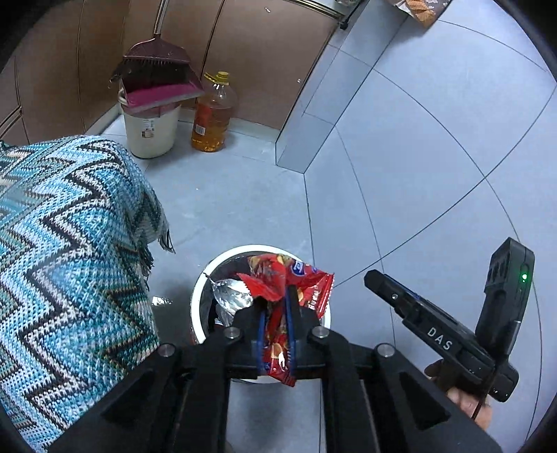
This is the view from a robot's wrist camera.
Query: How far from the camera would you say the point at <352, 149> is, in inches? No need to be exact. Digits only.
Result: 25
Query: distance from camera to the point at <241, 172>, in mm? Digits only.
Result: 862
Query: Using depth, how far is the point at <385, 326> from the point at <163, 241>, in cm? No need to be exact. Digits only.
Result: 46
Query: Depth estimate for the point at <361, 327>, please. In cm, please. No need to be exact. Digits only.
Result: 45
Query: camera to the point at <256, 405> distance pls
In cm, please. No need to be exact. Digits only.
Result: 44
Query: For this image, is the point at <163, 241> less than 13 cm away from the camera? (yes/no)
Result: no
